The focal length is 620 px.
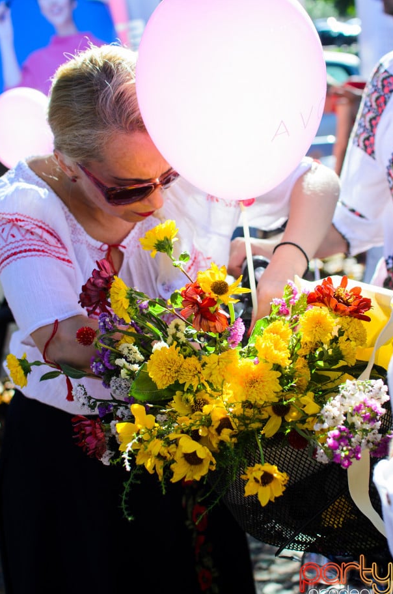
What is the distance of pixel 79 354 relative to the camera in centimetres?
128

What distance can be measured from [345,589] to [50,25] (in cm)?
412

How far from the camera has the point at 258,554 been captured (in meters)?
2.84

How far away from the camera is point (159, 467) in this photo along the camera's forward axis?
100 cm

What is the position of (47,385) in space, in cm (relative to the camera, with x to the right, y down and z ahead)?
(-38, 23, 158)

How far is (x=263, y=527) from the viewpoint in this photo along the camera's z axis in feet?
3.67

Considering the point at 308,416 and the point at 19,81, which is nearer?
the point at 308,416

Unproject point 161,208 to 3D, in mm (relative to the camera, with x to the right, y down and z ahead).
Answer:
(-90, -225, 1567)

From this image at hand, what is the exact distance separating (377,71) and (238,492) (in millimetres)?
1414

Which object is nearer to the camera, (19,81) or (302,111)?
(302,111)

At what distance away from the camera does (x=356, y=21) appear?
58.7 ft

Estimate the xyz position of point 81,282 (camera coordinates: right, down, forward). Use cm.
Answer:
(-28, -3, 149)

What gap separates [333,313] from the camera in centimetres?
105

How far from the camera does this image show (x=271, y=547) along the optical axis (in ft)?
9.59

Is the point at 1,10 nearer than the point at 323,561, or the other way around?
the point at 323,561

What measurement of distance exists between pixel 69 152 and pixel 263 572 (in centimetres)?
208

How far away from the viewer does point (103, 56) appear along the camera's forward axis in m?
1.41

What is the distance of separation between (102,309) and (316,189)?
2.61ft

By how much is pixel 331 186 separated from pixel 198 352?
82cm

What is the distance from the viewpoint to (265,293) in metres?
1.45

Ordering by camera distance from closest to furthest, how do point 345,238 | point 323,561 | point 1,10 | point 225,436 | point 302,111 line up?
point 225,436, point 302,111, point 323,561, point 345,238, point 1,10

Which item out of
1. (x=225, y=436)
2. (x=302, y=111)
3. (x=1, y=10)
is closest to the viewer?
(x=225, y=436)

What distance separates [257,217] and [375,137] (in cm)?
46
